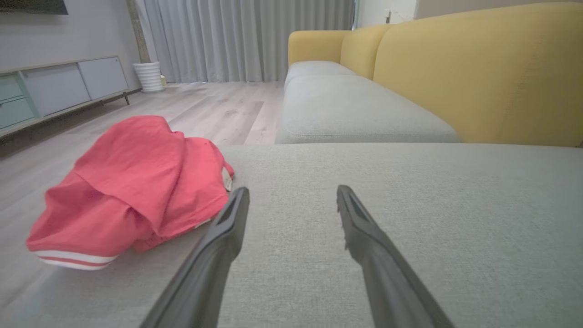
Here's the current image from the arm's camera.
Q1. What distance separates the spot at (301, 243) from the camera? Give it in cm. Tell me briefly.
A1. Seen from the camera, the spot at (301, 243) lies at a depth of 24.6 cm.

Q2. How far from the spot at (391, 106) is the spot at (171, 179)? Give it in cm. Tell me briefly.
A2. Taking depth into account, the spot at (171, 179) and the spot at (391, 106) are 75.9 cm apart.

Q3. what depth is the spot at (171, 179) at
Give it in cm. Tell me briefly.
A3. From where the picture was taken, the spot at (171, 179) is about 25.2 cm away.

